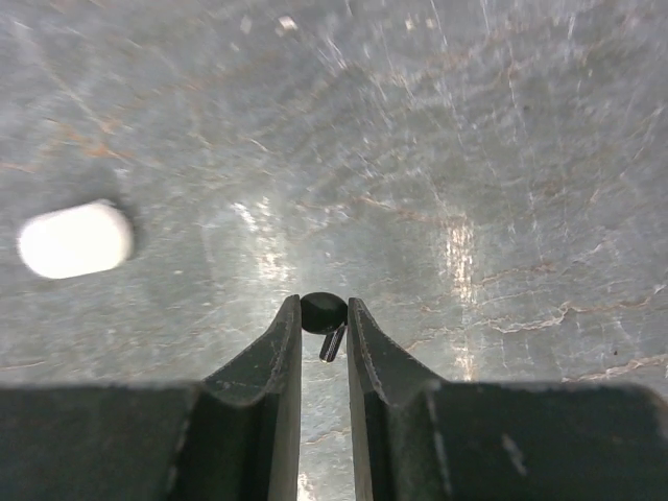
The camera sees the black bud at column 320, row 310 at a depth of 14.3 centimetres.
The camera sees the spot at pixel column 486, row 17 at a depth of 20.3 centimetres.
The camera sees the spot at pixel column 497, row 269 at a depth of 22.3 centimetres.
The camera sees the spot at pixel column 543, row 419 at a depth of 3.2 centimetres.
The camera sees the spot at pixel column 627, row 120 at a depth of 20.2 centimetres.
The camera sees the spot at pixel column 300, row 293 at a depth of 24.2 centimetres.
